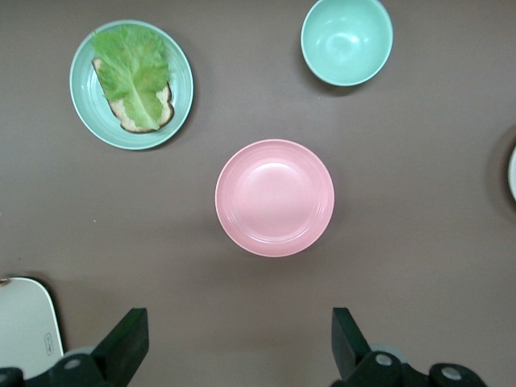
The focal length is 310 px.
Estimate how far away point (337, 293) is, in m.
0.561
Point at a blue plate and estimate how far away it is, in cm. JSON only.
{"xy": [90, 104], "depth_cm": 51.6}
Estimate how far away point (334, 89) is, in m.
0.517
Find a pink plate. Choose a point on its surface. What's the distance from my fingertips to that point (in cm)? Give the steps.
Where the fingertips would meet: pixel (240, 315), depth ≈ 16.4 cm
Pink plate: pixel (275, 197), depth ≈ 54.0 cm
Ahead = object depth - fingertip depth = 54.0 - 16.4 = 37.6 cm
Right of the fingertips ≈ 3.6 cm
Down from the fingertips ≈ -6.1 cm
Distance = sqrt(ahead^2 + right^2 + down^2) = sqrt(37.6^2 + 3.6^2 + (-6.1)^2) = 38.3 cm
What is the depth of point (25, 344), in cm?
52.1
